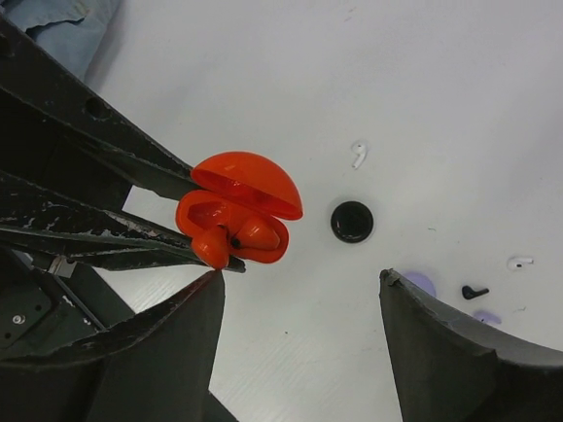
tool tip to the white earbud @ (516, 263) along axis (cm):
17
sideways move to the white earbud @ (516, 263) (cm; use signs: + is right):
25
